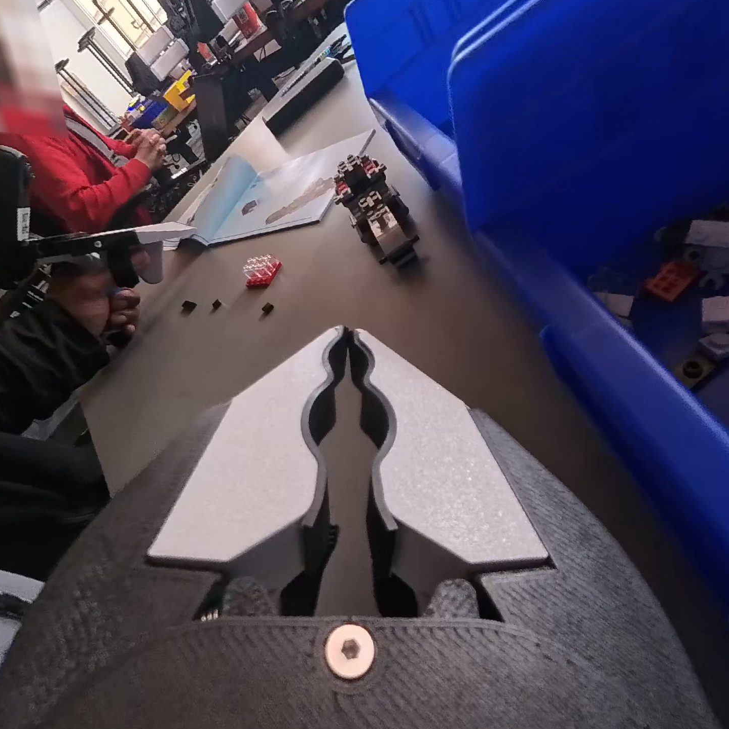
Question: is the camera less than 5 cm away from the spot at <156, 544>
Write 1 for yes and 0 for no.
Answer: 0

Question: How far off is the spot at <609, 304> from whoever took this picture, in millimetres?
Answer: 162

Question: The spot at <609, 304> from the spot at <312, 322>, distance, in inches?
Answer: 7.0

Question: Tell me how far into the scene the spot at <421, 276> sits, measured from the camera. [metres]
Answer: 0.246

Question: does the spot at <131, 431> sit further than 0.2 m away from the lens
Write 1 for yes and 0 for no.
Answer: 1

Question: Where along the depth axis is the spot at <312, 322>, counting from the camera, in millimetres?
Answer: 280

